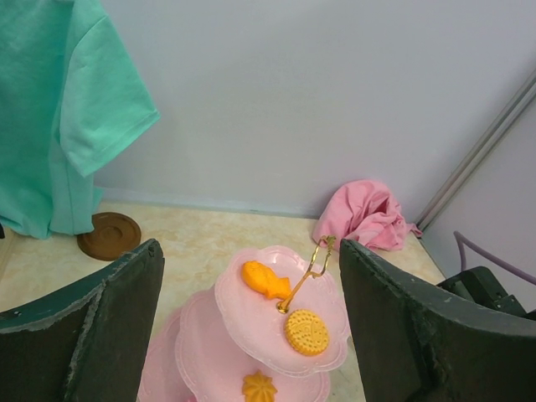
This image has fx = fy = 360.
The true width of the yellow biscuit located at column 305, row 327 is 0.05 meters.
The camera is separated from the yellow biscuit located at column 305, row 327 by 0.37 meters.
